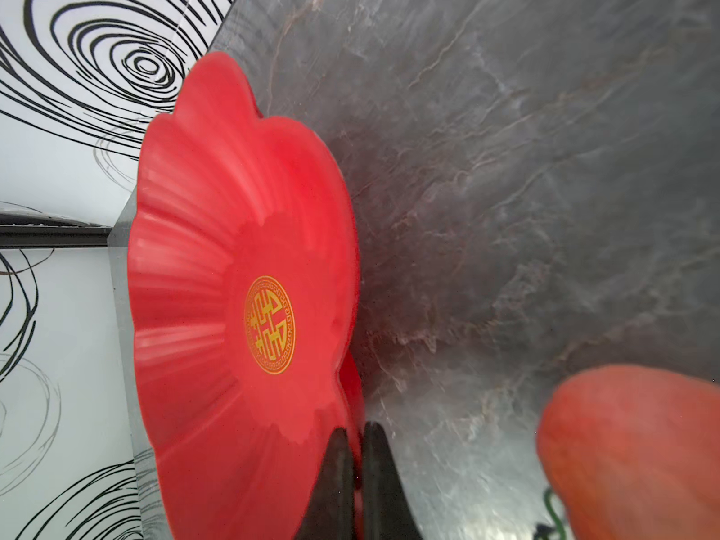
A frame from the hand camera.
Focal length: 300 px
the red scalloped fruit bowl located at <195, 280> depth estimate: 23.0 cm
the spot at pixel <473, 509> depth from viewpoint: 11.5 cm
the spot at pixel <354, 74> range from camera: 14.1 cm
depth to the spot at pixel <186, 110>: 15.9 cm
